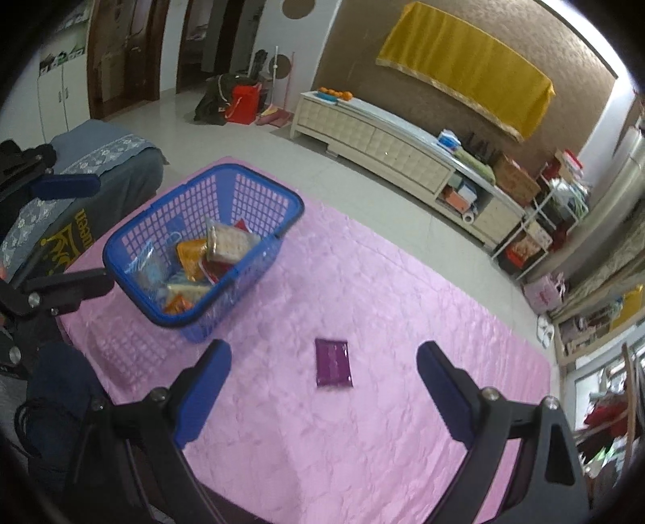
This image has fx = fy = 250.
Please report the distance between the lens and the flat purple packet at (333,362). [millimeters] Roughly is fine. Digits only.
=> 341
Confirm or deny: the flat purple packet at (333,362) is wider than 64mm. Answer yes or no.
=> No.
